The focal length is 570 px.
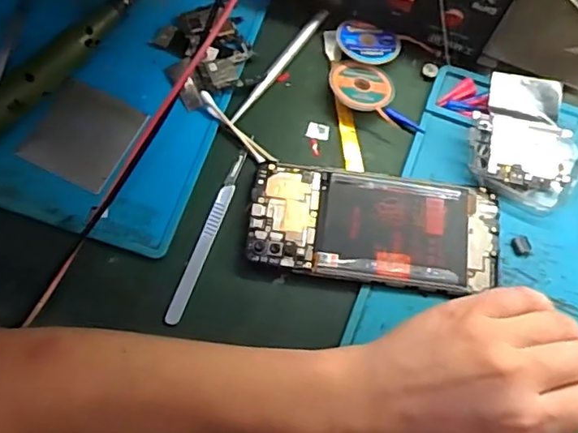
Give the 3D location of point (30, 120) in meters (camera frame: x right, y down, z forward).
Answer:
(-0.177, -0.066, 0.388)

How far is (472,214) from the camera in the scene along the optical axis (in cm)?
37.3

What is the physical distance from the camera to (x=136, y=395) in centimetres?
28.5

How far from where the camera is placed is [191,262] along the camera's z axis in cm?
36.4

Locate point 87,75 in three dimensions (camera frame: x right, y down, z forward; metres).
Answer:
(-0.142, -0.100, 0.399)

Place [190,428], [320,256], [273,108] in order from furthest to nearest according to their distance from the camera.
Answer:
[273,108] > [320,256] > [190,428]

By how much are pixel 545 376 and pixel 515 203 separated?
13.6 cm

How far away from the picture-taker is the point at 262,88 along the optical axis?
0.404m

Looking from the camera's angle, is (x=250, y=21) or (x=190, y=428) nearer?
(x=190, y=428)

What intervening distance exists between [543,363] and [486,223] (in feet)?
0.375

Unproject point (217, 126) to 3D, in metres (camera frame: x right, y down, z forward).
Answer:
(-0.050, -0.062, 0.398)

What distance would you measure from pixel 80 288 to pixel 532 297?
0.263 m

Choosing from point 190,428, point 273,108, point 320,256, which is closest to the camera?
point 190,428

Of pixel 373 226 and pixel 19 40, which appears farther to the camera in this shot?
pixel 19 40

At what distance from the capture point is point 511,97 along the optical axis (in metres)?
0.378

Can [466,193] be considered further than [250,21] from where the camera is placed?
No

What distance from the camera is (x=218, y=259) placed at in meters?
0.367

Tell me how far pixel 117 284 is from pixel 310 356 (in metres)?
0.135

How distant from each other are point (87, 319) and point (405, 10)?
0.288 metres

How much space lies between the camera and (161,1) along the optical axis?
1.391 feet

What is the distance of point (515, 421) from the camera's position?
0.267 meters

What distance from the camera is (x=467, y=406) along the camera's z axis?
10.89 inches

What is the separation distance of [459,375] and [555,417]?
45 millimetres
